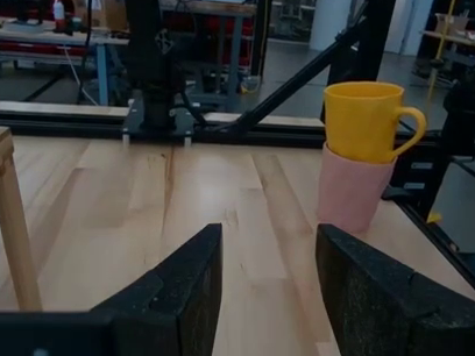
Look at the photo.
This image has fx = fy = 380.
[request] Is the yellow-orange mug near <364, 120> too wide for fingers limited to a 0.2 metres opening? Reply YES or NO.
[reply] NO.
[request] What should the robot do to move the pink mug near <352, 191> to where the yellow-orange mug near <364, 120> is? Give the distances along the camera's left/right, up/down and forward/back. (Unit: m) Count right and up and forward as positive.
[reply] (+0.004, +0.079, -0.037)
